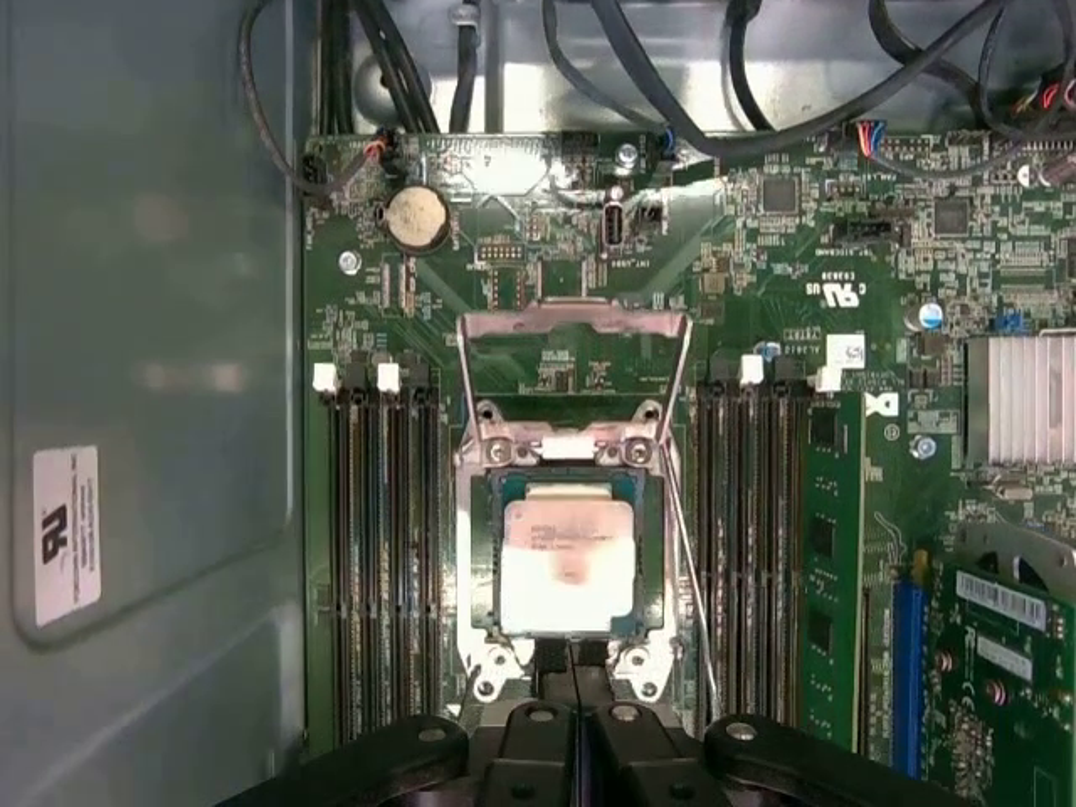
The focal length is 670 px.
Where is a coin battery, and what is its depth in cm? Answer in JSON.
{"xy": [416, 216], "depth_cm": 22.1}
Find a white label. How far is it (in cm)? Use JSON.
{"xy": [63, 533], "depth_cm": 11.9}
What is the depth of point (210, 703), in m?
0.174
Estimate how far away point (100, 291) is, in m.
0.129
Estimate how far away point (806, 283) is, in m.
0.225
